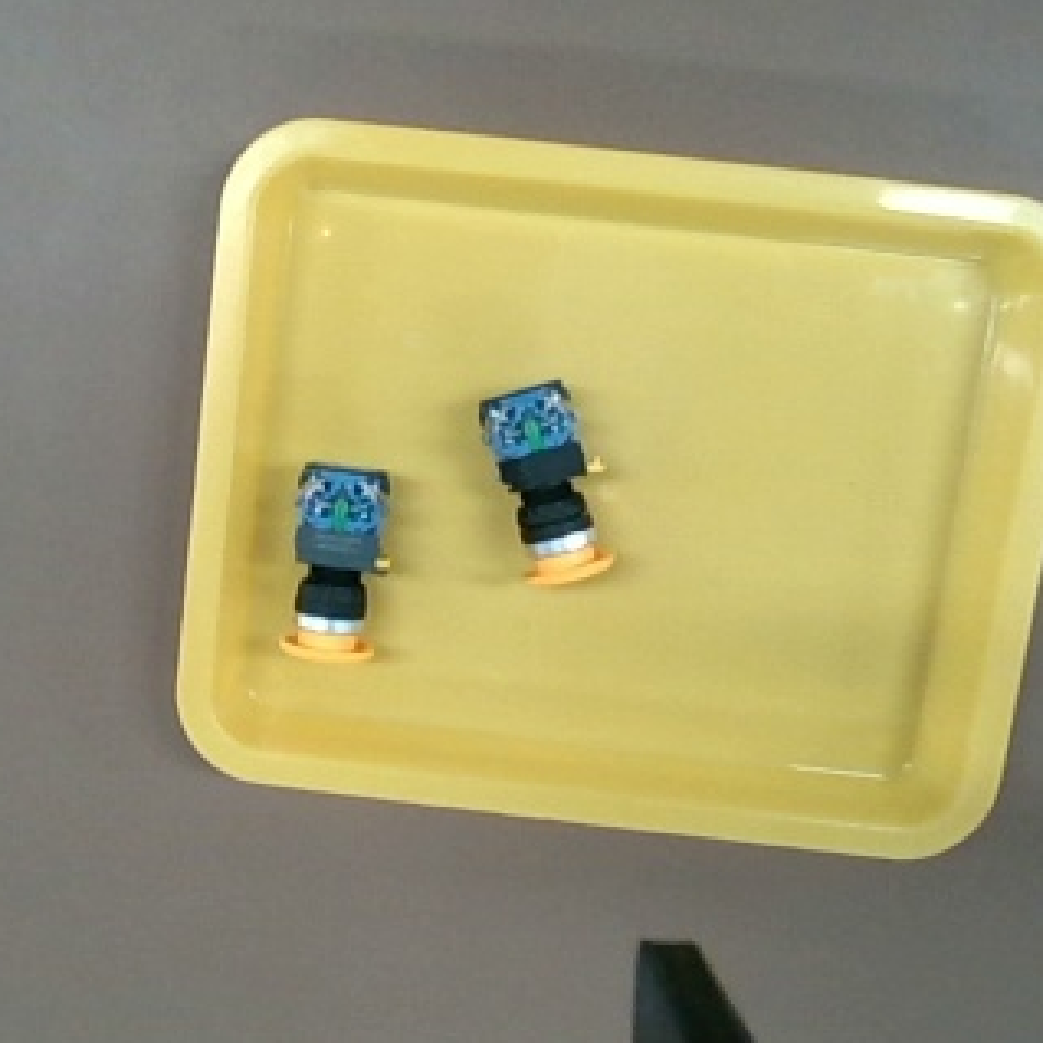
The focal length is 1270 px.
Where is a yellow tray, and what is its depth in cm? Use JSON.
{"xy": [821, 365], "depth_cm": 51.2}
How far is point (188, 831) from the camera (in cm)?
55.5
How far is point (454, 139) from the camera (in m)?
0.484
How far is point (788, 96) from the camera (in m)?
0.498
